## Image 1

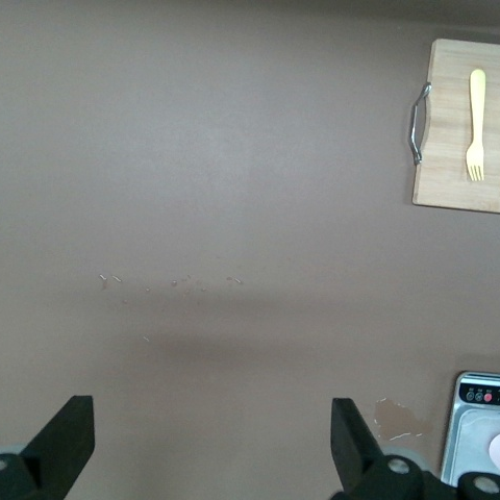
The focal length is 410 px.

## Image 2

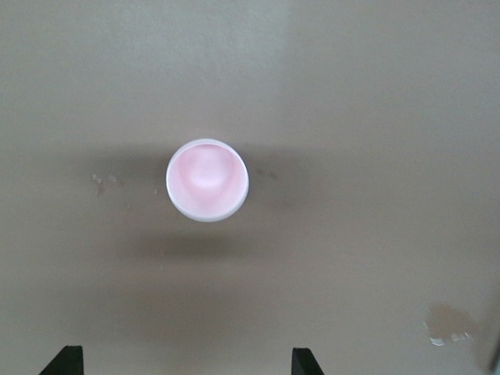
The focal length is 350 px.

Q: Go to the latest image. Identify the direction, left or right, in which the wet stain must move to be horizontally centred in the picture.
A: left
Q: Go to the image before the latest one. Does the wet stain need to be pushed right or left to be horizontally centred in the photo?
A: left
